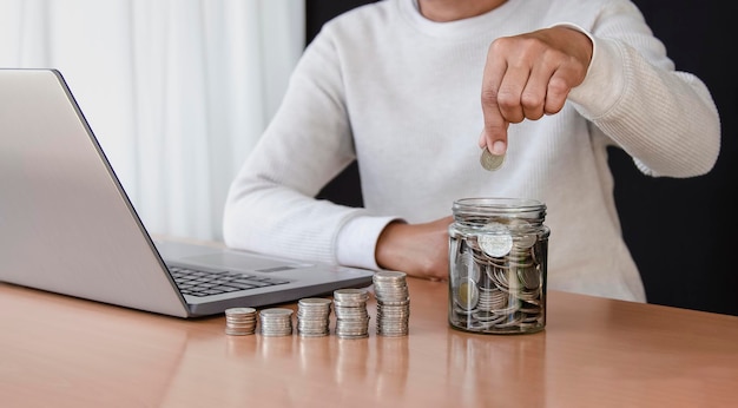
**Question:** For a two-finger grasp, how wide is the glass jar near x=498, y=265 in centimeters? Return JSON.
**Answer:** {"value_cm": 6.9}

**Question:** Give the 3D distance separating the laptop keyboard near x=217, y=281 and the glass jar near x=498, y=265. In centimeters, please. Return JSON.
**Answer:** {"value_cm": 27.2}

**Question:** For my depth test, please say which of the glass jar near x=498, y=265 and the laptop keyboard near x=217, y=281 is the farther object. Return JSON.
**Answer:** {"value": "laptop keyboard"}

